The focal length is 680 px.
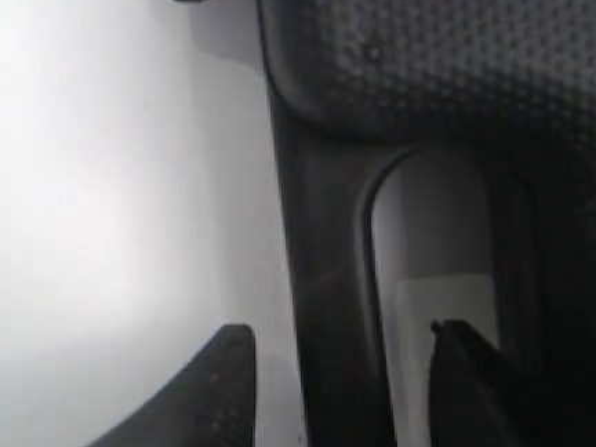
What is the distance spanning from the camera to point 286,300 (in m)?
0.14

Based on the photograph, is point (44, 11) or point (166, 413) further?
point (44, 11)

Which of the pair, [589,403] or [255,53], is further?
[255,53]

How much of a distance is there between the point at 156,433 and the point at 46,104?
83mm

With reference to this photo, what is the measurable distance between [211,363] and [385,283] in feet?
0.17

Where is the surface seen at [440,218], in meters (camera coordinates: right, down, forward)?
(0.030, -0.001, 0.142)

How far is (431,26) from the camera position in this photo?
3.32 inches

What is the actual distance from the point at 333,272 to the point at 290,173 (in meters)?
0.02

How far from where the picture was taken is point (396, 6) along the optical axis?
0.08 metres

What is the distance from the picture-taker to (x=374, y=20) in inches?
3.33

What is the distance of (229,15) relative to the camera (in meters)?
0.14

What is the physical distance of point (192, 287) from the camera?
0.14 metres

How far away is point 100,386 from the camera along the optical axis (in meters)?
0.15

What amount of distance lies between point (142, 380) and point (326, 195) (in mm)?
67

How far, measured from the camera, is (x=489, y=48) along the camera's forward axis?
0.08 meters

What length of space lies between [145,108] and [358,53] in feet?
0.22

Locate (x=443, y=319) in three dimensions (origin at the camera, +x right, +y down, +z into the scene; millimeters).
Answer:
(31, 21, 144)

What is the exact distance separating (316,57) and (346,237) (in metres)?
0.03

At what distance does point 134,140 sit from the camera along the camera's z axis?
141mm

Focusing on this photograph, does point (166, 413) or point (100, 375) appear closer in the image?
point (166, 413)

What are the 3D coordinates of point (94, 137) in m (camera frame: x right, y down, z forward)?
(-0.041, -0.018, 0.141)
